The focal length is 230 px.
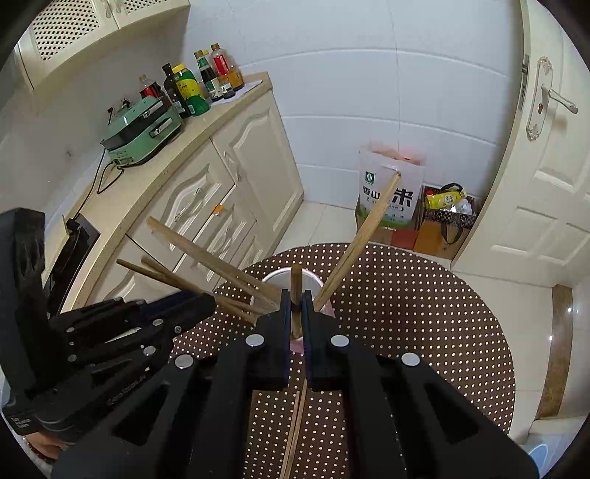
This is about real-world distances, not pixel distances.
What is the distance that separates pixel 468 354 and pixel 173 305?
13.35 inches

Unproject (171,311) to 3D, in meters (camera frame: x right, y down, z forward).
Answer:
(-0.076, 0.044, 0.120)

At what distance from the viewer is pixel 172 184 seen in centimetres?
56.6

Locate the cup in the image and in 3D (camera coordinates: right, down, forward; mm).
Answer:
(313, 282), at (19, 41, 222)

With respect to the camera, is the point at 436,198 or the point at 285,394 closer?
the point at 285,394

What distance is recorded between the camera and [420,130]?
687mm

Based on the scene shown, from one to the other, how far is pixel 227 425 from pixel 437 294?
31.6 centimetres

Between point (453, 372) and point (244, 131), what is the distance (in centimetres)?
89.2

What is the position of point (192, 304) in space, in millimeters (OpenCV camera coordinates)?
(-66, 42, 133)

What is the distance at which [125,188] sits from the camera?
0.55 meters

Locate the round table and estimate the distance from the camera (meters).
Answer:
[424, 332], 0.246 meters

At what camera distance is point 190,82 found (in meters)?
0.61

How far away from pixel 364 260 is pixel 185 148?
0.56 m

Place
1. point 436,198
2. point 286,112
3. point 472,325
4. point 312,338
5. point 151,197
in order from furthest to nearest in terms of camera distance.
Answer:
point 286,112 > point 436,198 > point 151,197 > point 472,325 > point 312,338

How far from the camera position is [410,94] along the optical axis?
0.59m

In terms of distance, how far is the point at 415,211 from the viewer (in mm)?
854

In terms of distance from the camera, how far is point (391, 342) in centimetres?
25.2

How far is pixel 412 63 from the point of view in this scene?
491 millimetres
